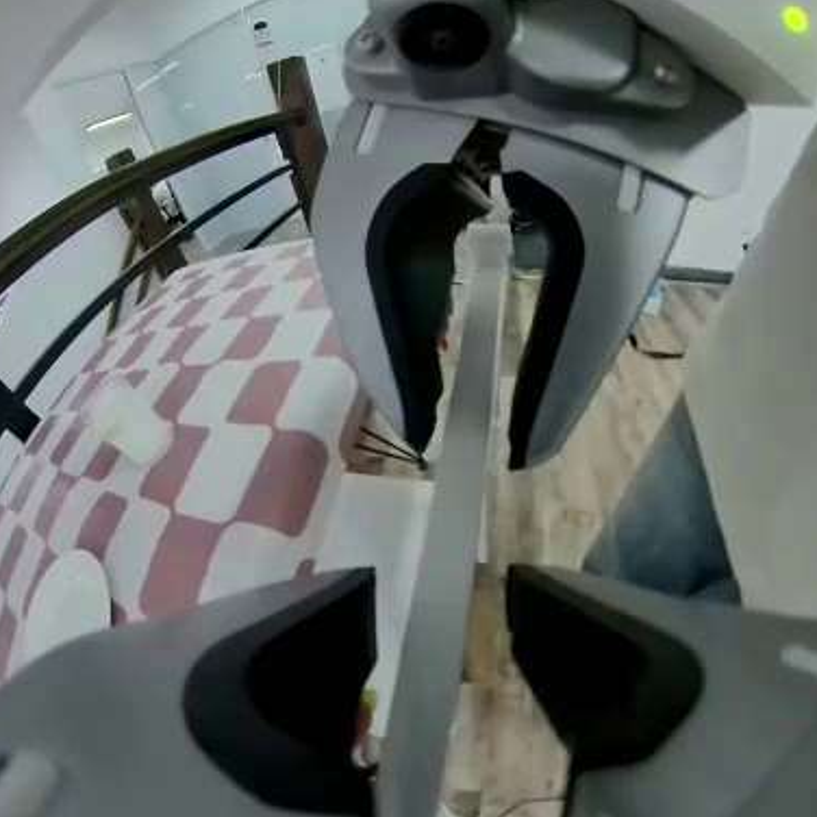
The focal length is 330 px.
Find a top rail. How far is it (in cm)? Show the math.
Location: (448, 483)
Edge pixels: (425, 544), (476, 553)
Apparent span = √((476 - 425)² + (553 - 544)²) = 52 px
Physical span ≈ 1.6 cm
Distance from the camera = focal length · physical span / apparent span = 330 · 1.6 / 52 = 10.2 cm
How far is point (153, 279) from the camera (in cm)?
170.1
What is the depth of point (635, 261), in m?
0.09
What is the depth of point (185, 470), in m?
0.25
